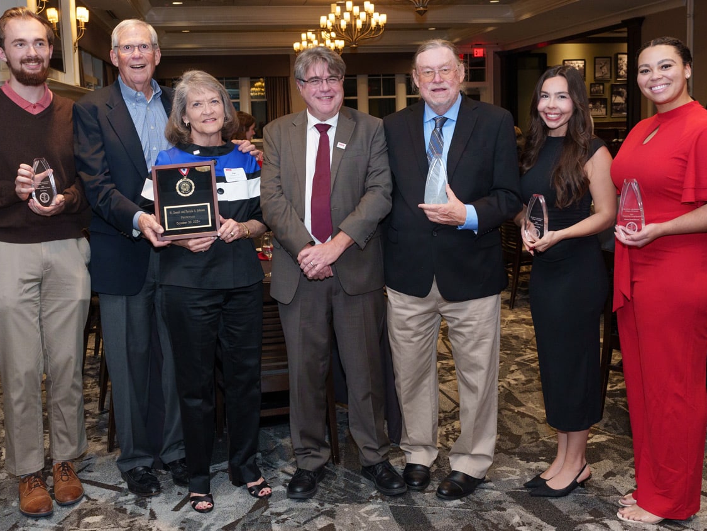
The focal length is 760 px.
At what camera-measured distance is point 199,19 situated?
13.6m

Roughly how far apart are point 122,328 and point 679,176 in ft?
7.67

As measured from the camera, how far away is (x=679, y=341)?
286 cm

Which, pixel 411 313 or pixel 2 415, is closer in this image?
pixel 411 313

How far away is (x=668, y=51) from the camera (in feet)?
8.93

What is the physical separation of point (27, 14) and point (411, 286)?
193 centimetres

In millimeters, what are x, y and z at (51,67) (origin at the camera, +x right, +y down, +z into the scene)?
(-2695, -1768, 6763)

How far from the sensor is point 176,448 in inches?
139

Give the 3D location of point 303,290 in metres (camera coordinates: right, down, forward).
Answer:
(-0.21, 0.11, 3.16)

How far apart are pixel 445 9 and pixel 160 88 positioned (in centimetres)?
1193

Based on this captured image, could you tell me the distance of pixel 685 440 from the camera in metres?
2.89

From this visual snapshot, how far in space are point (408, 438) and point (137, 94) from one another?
190 centimetres

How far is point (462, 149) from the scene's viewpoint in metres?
3.07

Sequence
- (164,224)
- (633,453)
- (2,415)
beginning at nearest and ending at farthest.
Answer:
1. (164,224)
2. (633,453)
3. (2,415)

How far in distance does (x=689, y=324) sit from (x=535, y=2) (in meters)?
11.1

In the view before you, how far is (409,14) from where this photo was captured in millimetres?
14466

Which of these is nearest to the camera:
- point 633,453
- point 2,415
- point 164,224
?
point 164,224

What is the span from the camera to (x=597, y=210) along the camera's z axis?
3019 mm

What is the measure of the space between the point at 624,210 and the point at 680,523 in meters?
1.26

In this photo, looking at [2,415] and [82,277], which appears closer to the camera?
[82,277]

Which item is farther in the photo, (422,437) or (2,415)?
(2,415)

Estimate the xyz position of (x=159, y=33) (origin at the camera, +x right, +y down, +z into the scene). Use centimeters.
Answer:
(-384, -458, 1496)

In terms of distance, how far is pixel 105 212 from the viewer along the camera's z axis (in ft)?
10.1
